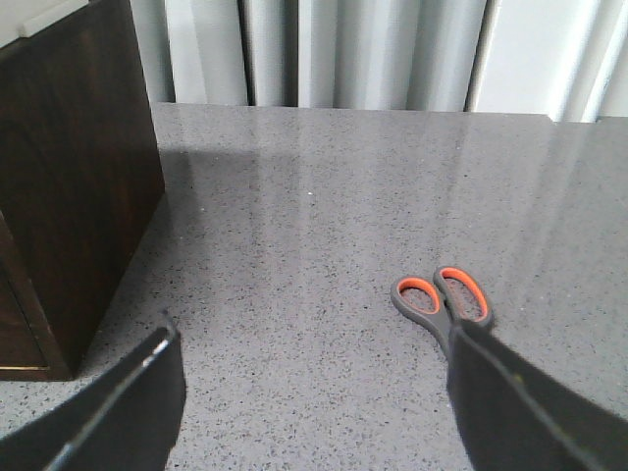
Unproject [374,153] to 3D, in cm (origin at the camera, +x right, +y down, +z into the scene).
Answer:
(7.3, -9.3, 62.2)

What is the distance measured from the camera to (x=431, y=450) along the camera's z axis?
0.993ft

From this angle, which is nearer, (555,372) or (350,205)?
(555,372)

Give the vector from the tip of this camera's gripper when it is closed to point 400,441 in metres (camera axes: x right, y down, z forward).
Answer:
(0.052, 0.105, 0.190)

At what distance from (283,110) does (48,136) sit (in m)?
0.461

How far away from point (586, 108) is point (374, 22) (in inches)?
13.19

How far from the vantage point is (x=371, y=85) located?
733 millimetres

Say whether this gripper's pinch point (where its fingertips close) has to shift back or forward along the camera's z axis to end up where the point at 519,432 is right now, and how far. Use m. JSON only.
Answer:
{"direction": "back", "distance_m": 0.036}

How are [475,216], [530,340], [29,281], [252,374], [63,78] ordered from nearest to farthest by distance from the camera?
[29,281] < [63,78] < [252,374] < [530,340] < [475,216]

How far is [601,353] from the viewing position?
367mm

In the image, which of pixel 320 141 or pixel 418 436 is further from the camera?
pixel 320 141

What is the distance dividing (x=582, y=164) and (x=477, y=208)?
190mm

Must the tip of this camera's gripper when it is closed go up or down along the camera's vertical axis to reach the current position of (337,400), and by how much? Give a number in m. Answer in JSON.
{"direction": "down", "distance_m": 0.088}

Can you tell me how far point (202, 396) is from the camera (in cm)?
32.9

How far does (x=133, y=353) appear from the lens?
0.097m

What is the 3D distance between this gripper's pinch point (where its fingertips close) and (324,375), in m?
0.240

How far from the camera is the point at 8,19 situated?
0.265 meters

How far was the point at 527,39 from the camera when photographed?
66.8 centimetres

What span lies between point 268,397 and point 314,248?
0.166 metres

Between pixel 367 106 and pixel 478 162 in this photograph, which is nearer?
pixel 478 162

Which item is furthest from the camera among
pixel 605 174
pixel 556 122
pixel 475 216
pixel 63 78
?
pixel 556 122

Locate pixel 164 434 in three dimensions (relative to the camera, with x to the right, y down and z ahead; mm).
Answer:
(-32, 43, 100)

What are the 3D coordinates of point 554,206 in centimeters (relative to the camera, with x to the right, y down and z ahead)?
(26.0, -2.1, 53.1)

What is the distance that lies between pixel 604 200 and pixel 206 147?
0.478m

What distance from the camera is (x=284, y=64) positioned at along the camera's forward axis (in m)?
0.719

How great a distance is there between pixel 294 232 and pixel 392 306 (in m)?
0.132

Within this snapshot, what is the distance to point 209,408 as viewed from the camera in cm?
32.2
